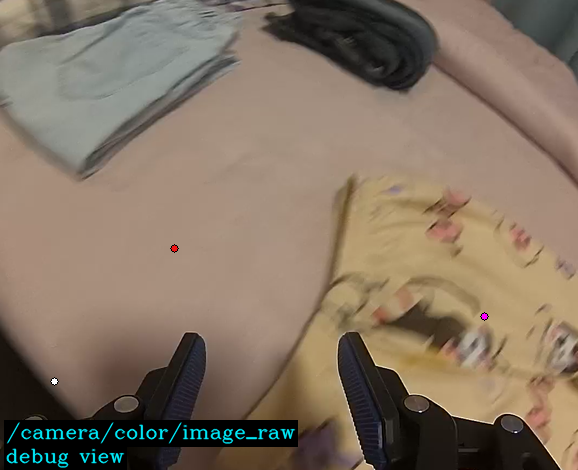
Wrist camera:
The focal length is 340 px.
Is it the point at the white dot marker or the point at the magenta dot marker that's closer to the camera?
point at the white dot marker

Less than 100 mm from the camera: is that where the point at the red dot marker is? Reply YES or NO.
NO

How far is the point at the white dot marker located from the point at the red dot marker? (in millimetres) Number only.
109

